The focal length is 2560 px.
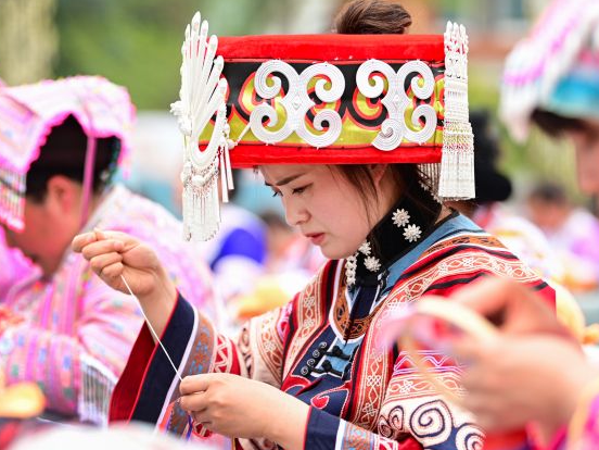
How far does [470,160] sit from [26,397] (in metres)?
1.66

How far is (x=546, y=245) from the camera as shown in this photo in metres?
7.96

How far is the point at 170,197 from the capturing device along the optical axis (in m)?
21.5

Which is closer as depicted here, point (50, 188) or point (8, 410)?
point (8, 410)

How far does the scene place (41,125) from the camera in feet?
21.5

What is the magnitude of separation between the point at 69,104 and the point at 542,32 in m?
3.90

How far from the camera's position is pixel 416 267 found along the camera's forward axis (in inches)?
177

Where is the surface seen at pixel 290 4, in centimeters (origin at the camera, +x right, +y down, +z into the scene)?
(-19, -454, 5276)

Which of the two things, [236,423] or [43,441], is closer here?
[43,441]

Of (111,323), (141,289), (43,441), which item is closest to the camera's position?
(43,441)

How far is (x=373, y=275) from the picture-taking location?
4.70 m

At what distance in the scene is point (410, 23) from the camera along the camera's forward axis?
16.3ft

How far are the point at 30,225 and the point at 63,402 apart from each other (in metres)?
0.63

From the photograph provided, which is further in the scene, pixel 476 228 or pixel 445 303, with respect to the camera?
pixel 476 228

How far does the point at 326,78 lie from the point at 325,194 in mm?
212

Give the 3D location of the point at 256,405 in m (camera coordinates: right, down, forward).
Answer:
(-0.07, 0.29, 4.14)

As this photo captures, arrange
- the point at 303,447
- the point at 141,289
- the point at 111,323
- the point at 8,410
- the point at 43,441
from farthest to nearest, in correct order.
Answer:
the point at 111,323
the point at 141,289
the point at 303,447
the point at 8,410
the point at 43,441

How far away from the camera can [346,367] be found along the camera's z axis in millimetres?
4558

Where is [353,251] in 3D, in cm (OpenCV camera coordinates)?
(10, 5, 464)

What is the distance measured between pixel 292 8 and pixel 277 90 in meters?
48.6

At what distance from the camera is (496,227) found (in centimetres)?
821

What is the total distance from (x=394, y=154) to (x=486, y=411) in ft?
6.26

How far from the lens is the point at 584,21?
8.82 feet
